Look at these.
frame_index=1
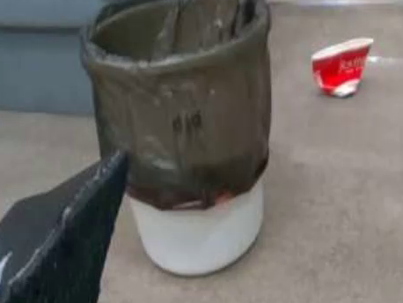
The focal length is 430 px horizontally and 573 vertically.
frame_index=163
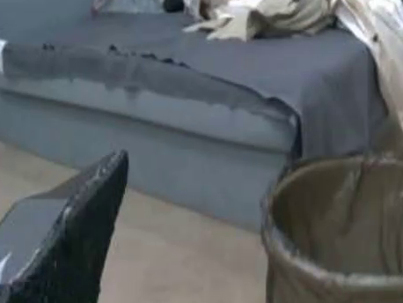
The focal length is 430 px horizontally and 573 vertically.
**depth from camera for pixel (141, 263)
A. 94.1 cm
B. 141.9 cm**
A

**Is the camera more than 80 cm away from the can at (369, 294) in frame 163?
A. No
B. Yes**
A

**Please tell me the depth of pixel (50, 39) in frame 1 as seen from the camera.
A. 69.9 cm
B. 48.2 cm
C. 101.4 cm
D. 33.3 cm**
C

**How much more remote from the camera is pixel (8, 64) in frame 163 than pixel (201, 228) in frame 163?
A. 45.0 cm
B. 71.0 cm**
A

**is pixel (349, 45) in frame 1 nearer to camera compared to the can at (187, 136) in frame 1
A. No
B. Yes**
A

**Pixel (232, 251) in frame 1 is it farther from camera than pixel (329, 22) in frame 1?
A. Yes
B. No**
B

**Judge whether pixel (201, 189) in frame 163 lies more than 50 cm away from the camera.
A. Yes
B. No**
A

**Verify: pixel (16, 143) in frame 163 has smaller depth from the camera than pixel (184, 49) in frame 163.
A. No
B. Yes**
A

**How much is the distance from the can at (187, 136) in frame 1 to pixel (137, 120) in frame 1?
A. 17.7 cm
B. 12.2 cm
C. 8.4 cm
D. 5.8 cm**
D

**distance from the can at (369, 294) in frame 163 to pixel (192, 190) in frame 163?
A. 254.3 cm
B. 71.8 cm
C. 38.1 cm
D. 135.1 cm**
B

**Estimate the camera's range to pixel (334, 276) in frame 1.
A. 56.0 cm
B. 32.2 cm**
A

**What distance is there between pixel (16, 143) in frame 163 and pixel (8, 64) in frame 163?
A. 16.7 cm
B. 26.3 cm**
B

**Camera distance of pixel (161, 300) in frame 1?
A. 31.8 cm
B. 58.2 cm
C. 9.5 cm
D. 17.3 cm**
B

